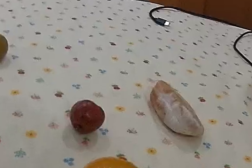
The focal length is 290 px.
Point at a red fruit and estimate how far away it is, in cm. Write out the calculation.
Position in the image: (87, 116)
Endpoints: (73, 104), (98, 129)
Span in pixels = √((98 - 73)² + (129 - 104)²) = 35 px
Actual span ≈ 2.5 cm
Distance from the camera = focal length · actual span / span in pixels = 290 · 2.5 / 35 = 20.7 cm
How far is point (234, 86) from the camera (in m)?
0.33
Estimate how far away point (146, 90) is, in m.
0.28
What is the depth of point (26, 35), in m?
0.32
